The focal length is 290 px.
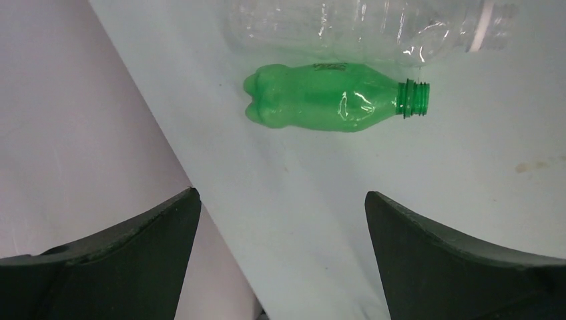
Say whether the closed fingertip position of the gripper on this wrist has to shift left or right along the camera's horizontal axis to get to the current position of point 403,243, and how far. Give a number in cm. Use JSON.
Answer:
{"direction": "right", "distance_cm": 4.3}

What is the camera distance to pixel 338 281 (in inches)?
14.75

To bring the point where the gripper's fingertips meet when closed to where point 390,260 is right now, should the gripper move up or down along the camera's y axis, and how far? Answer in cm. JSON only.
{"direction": "down", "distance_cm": 2.1}

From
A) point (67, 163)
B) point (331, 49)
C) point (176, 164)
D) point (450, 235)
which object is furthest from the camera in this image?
point (176, 164)

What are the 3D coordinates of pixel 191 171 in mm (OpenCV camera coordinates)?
(-141, 16, 432)

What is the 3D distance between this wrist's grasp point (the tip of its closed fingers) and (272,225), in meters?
0.26

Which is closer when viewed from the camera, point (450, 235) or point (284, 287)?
point (450, 235)

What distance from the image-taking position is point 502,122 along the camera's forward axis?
0.23 metres

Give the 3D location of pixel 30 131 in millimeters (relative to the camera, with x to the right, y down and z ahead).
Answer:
(-306, -35, 341)

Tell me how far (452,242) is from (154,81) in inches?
16.33

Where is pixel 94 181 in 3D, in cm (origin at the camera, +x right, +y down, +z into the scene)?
(-25.3, 2.8, 37.7)

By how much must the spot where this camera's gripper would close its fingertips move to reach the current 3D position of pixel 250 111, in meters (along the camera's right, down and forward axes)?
(-0.030, -0.065, 0.123)

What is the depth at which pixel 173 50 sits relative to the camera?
14.29 inches

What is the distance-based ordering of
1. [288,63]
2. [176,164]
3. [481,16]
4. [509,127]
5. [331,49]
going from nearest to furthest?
[481,16] → [509,127] → [331,49] → [288,63] → [176,164]

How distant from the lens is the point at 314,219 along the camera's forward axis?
35.6 cm

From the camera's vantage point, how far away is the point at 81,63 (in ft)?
1.34

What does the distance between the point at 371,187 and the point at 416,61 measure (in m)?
0.13

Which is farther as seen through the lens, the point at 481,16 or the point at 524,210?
the point at 524,210

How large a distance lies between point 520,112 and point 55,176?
484mm

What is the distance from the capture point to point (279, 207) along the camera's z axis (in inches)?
14.76

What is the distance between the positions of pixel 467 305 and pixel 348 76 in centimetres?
19.4

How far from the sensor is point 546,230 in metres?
0.24

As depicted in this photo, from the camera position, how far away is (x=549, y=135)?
0.720ft

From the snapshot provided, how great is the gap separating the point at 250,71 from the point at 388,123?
159mm

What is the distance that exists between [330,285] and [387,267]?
29.8cm

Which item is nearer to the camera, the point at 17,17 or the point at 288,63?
the point at 288,63

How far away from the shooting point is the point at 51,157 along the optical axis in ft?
1.15
